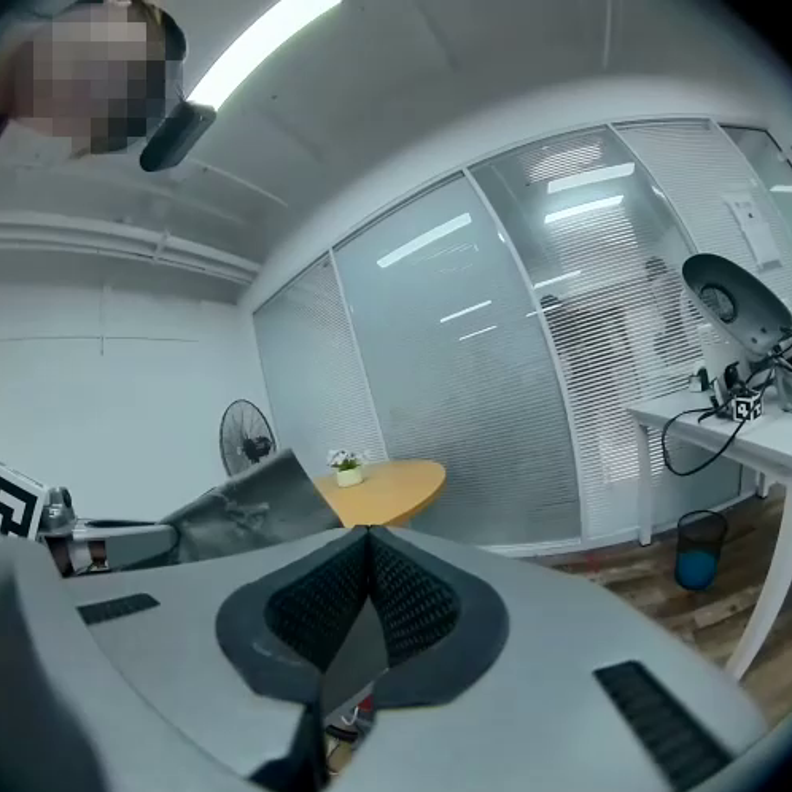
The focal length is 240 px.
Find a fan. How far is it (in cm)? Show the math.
Location: (245, 433)
Opposite edges: (220, 445), (266, 422)
Apparent size = √((266 - 220)² + (445 - 422)²) = 51 px
Physical size ≈ 40.7 cm
Distance from the camera = focal length · physical size / apparent size = 240 · 40.7 / 51 = 191.5 cm
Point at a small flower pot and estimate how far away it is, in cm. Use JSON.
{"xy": [344, 476], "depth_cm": 109.7}
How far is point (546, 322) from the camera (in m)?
1.010
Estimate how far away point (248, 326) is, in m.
2.242
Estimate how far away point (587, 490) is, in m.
0.961
